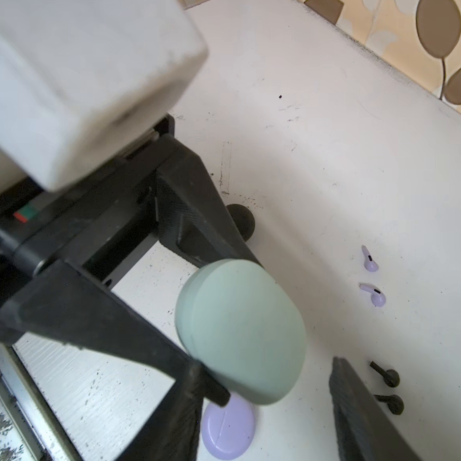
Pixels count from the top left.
Q: Looking at the image, how far left or right of the fingertips is the closed lilac case @ (x=228, y=428)? Tell me briefly.
A: Probably 3.4 centimetres left.
Q: Vertically, in the tool's frame, how far is it from the tool tip's line to the closed lilac case @ (x=228, y=428)? Tell me briefly.
A: It's 17.2 centimetres down.
Q: How far past the fingertips, in the pointing direction, is the closed lilac case @ (x=228, y=428)? Tell me briefly.
A: About 7.3 centimetres along the axis.
